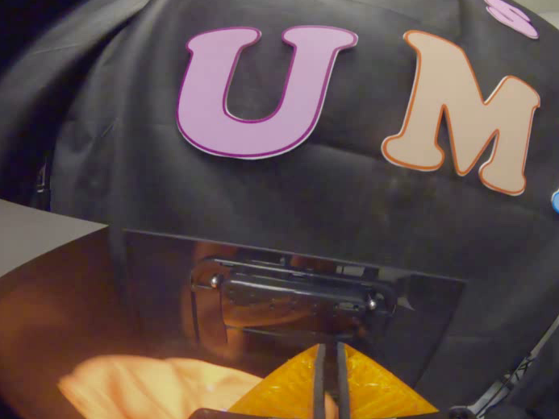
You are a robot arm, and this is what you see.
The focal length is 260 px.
When you look at this photo, can you tell me which of the two, the point at (527, 145) or the point at (498, 378), is positioned farther away from the camera that took it?
a. the point at (498, 378)
b. the point at (527, 145)
a. the point at (498, 378)
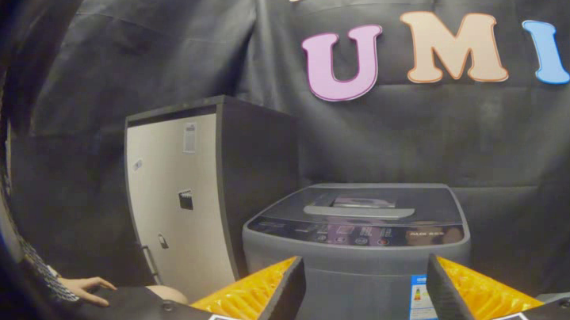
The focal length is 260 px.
When you look at this photo, can you tell me which of the two, the cream door at (179, 204) or the point at (353, 261), is positioned farther away from the camera that took it?
a. the point at (353, 261)
b. the cream door at (179, 204)
b. the cream door at (179, 204)
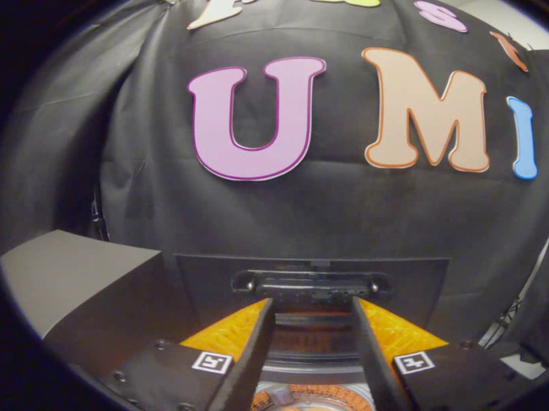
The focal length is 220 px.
When you look at this photo, can you tell me which of the two, the point at (137, 212) or the point at (502, 153), is positioned farther away from the camera that took it?
a. the point at (137, 212)
b. the point at (502, 153)
a. the point at (137, 212)
